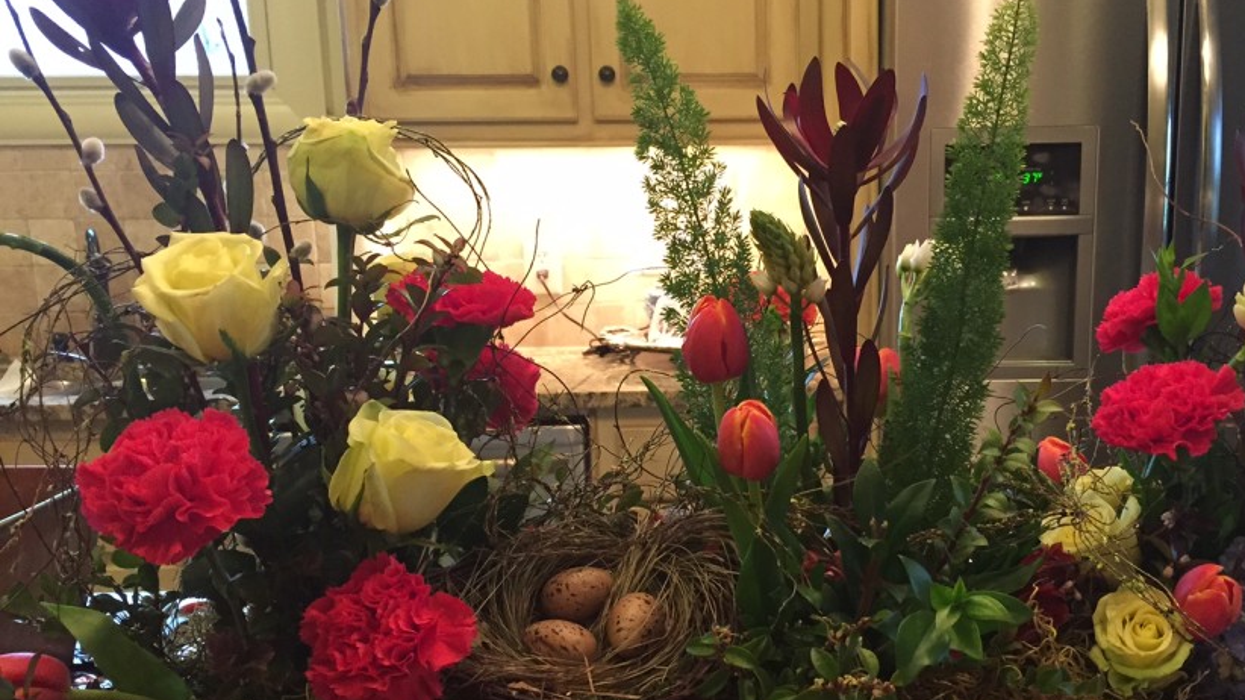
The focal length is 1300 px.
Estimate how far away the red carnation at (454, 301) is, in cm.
63.0
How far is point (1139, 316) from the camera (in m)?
0.649
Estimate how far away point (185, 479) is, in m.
0.538
